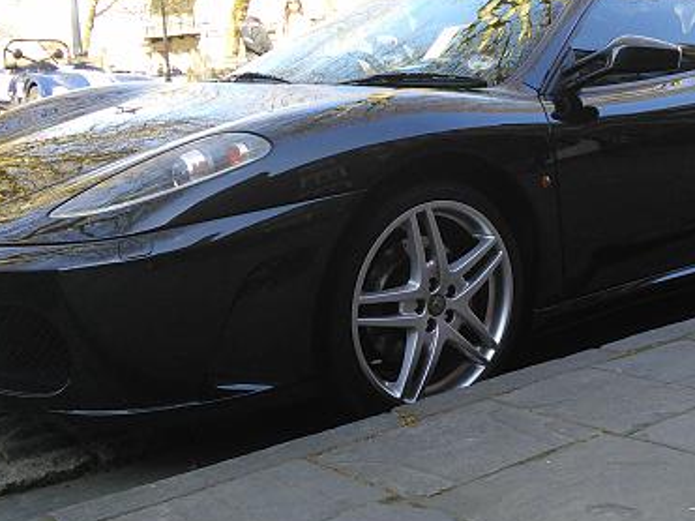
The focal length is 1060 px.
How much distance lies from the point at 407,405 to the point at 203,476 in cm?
67

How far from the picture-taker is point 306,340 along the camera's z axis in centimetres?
288

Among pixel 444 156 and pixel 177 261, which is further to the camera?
pixel 444 156

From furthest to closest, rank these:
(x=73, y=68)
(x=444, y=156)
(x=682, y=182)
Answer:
(x=73, y=68)
(x=682, y=182)
(x=444, y=156)

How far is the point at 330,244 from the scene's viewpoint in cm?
288

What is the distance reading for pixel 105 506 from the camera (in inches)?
99.2

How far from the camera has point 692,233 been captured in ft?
12.8

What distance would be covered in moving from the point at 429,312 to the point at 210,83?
136cm

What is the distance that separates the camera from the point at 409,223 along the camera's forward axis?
3084 millimetres

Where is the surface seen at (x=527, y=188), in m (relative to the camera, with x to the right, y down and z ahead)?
(0.57, -0.23, 3.34)

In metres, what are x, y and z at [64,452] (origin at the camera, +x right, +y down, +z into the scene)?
(-0.79, 0.54, 3.07)

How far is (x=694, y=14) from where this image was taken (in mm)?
4157

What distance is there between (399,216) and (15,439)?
1.30 metres

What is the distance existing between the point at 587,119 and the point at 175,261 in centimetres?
157

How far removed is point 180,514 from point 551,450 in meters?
0.91

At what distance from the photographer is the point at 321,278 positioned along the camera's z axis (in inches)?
114

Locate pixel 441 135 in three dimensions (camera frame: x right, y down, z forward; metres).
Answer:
(0.28, -0.37, 3.13)

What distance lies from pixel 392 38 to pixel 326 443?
5.67 feet

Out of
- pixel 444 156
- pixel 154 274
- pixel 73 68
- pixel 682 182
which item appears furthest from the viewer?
pixel 73 68

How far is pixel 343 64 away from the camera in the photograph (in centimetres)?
388

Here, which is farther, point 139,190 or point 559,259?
point 559,259

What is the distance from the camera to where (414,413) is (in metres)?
2.98
